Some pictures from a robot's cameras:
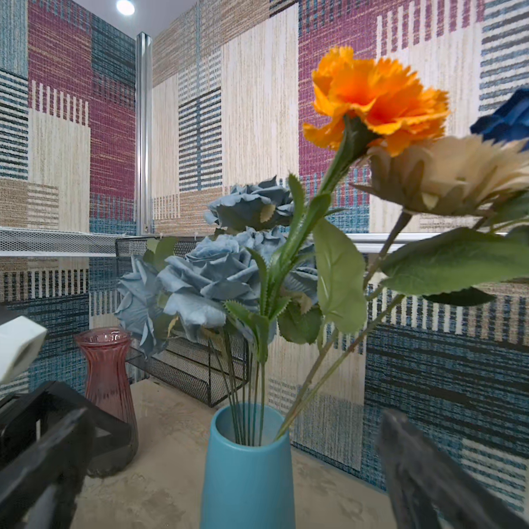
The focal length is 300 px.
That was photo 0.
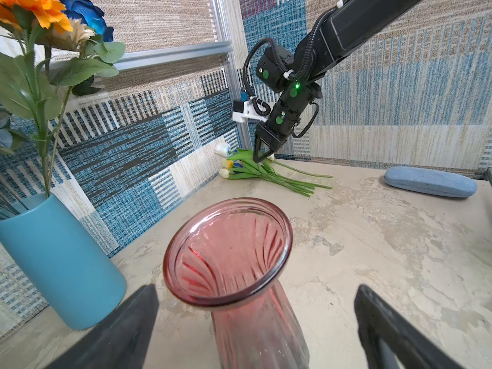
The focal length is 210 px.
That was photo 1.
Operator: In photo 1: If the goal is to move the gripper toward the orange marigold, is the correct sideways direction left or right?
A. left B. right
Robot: A. left
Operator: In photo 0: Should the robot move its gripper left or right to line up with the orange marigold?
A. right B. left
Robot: A. right
